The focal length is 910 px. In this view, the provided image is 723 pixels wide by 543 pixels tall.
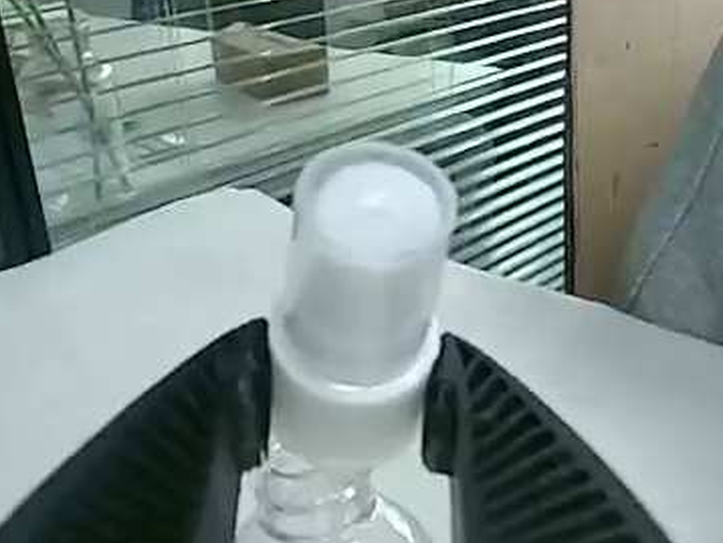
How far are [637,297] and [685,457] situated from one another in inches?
7.31

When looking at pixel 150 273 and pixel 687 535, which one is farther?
pixel 150 273

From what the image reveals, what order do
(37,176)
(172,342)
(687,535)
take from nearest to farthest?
(687,535) → (172,342) → (37,176)

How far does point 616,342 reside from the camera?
542mm

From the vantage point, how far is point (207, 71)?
896mm

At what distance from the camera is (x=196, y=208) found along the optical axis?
73.9cm

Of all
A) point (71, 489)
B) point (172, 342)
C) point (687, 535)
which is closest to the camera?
point (71, 489)

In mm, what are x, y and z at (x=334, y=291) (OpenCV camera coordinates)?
(-4, 3, 123)

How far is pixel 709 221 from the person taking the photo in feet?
1.814

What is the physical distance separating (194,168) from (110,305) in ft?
1.128

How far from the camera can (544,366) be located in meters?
0.521

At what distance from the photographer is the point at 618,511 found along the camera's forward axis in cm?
9.6

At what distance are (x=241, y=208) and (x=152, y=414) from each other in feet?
2.085

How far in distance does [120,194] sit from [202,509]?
0.805 metres

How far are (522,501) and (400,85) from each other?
102.2 cm

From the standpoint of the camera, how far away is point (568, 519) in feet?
0.313

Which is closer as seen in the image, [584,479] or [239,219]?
[584,479]

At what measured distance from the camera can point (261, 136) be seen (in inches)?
37.87

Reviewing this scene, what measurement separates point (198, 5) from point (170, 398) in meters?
0.819

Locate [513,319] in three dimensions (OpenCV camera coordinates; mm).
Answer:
(96, 30, 569)

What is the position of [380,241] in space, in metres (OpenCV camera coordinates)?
(0.003, -0.004, 0.120)

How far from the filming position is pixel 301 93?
98.3 cm
